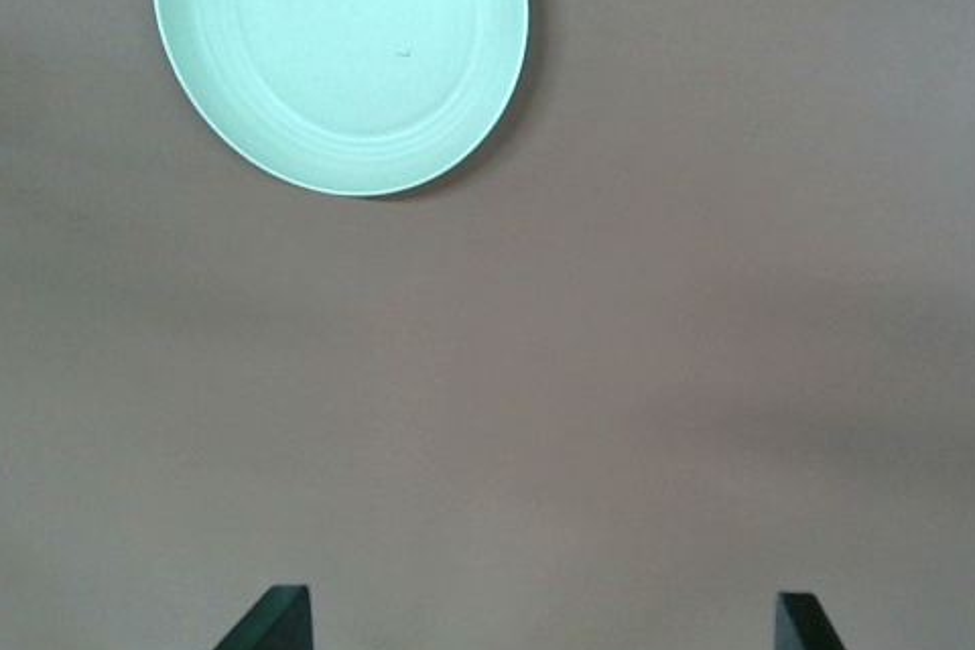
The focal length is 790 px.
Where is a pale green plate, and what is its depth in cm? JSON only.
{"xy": [340, 7], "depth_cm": 48.8}
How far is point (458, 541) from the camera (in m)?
0.613
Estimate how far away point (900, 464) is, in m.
0.581
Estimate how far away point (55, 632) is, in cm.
65.1
